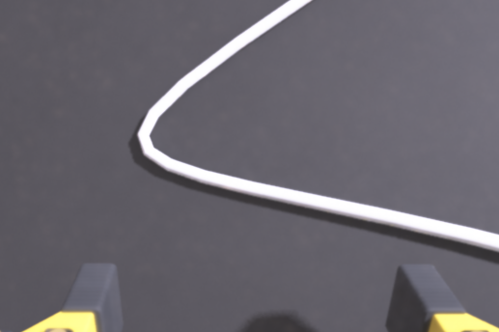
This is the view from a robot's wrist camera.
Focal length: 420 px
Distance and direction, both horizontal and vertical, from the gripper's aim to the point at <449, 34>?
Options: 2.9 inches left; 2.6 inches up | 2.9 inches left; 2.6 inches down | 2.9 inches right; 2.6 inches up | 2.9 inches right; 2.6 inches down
2.9 inches right; 2.6 inches up
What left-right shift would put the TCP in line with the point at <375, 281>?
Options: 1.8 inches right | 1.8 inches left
1.8 inches right
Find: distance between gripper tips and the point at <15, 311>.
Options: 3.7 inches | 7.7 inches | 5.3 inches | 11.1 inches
5.3 inches
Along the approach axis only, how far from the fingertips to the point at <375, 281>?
0.9 inches
